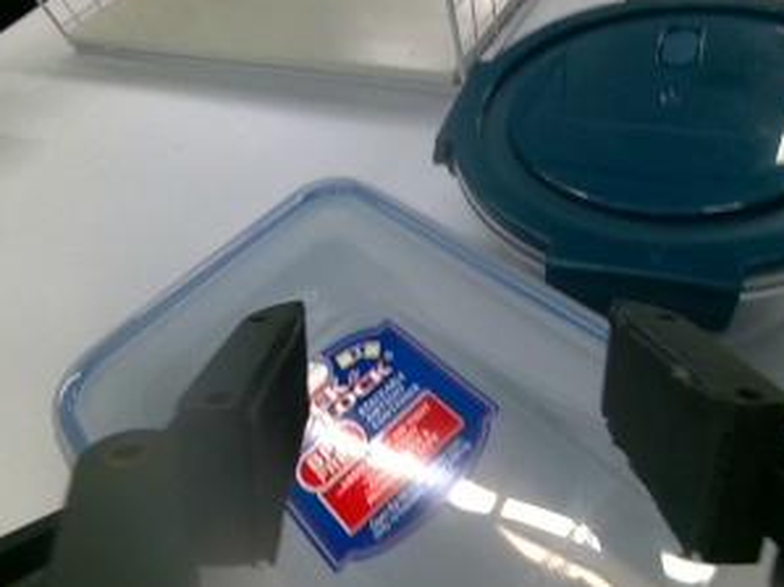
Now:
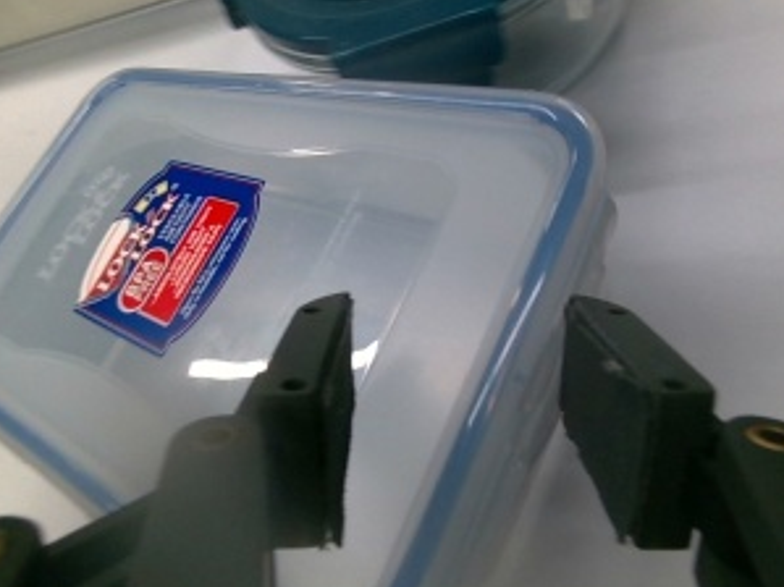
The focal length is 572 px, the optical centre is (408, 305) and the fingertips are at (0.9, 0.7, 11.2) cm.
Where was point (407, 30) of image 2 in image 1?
[642, 270]
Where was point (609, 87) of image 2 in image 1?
out of view
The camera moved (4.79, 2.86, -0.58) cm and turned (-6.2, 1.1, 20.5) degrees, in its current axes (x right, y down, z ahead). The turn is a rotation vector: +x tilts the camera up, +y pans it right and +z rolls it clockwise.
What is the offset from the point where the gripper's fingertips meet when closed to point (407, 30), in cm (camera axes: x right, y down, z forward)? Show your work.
Match in image 1: (642, 270)
Lens distortion: small
Without the rotation = (642, 270) rotated by (6.2, -1.1, -20.5) degrees = (596, 130)
Disparity in x = 596 - 407 = 189 px
Pixels from centre = 596 - 408 = 188 px
Depth = (focal length * move right - pixels from centre * move ahead) / disparity = (572 * 4.79 - 188 * (-0.58)) / 189 = (2739.88 - (-109.04)) / 189 = 2848.92 / 189 = 15.1 cm
Right of the camera = (x - centre x) * depth / focal length = (407 - 408) * 15.1 / 572 = 0.0 cm
Down from the camera = (y - centre y) * depth / focal length = (30 - 305) * 15.1 / 572 = -7.3 cm
From the fingertips = (right, down, depth) - fingertips = (0.0, -7.3, 15.1) - (0.9, 0.7, 11.2) = (-0.9, -8.0, 3.9) cm
Between the fingers? no
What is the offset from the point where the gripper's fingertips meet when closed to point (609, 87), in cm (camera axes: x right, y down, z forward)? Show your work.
Match in image 1: out of view, so can't triangulate
Estimated depth ~ 19.8 cm
Right of the camera = (x - centre x) * depth / focal length = (609 - 408) * 19.8 / 572 = 7.0 cm
Down from the camera = (y - centre y) * depth / focal length = (87 - 305) * 19.8 / 572 = -7.5 cm
From the fingertips = (right, down, depth) - fingertips = (7.0, -7.5, 19.8) - (0.9, 0.7, 11.2) = (6.1, -8.2, 8.6) cm
Between the fingers? no
